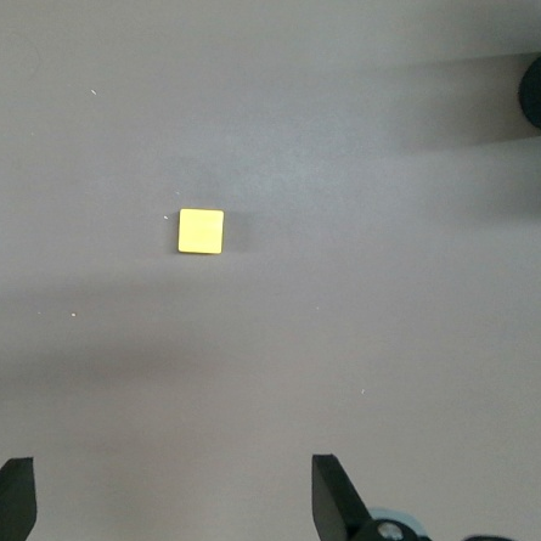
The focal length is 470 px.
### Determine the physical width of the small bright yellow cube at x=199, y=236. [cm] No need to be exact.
5 cm

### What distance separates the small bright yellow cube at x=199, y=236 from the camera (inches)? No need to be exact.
21 in

